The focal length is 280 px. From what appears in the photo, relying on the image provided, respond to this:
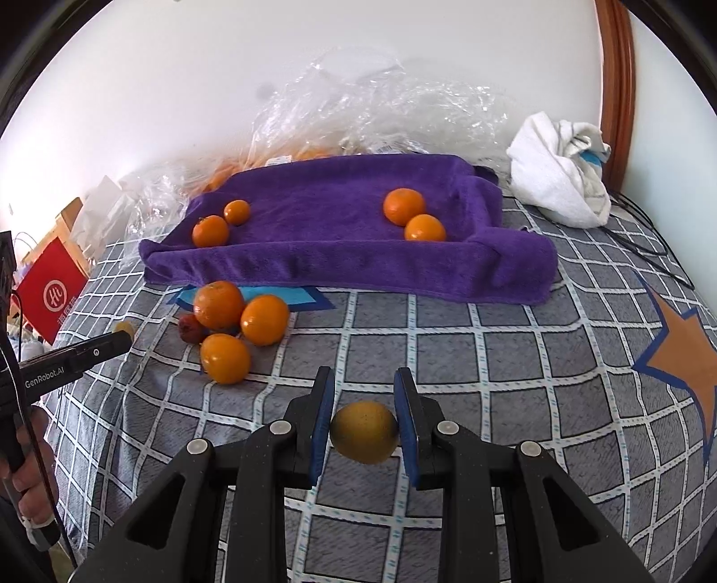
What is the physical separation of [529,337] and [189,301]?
28.5cm

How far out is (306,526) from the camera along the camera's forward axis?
99 mm

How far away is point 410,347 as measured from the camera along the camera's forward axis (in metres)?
0.167

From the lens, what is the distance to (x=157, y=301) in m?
0.236

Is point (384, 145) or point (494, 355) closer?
point (494, 355)

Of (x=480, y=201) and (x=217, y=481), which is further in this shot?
(x=480, y=201)

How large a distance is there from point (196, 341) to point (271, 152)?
35.7 cm

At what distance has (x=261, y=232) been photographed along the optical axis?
0.280 m

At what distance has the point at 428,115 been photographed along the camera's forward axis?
340 mm

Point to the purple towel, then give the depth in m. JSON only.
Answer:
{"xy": [336, 224], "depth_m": 0.269}

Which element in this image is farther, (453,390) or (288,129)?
(288,129)

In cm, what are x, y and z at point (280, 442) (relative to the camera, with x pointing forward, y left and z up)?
(7.0, 2.4, -4.0)

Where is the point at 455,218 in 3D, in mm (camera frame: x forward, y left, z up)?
(255, -91, 86)

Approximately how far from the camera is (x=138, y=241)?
33.3cm

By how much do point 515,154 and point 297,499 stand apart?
40.9 cm

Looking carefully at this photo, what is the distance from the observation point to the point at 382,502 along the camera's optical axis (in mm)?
105

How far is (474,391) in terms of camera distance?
5.58 inches

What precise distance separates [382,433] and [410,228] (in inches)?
6.27
